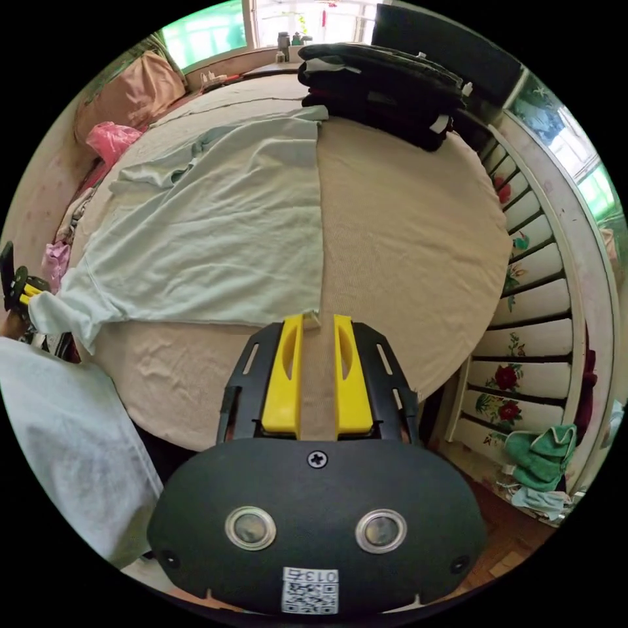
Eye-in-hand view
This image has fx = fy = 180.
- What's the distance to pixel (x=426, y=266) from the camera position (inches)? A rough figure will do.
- Approx. 8 inches.
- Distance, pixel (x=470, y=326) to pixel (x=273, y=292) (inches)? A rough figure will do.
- Approx. 10 inches.
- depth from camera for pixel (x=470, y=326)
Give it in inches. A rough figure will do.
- Approx. 7 inches.
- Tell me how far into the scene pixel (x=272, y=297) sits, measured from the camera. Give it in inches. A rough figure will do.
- Approx. 7 inches.
